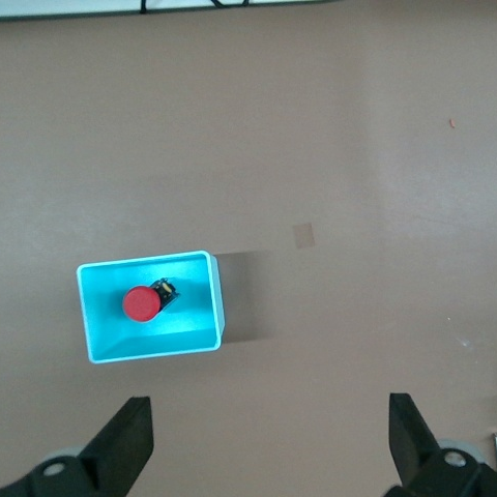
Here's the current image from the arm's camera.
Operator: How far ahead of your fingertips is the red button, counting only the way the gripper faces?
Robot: 0.255 meters in the pointing direction.
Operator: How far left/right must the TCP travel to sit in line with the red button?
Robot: 0.154 meters to the left or so.
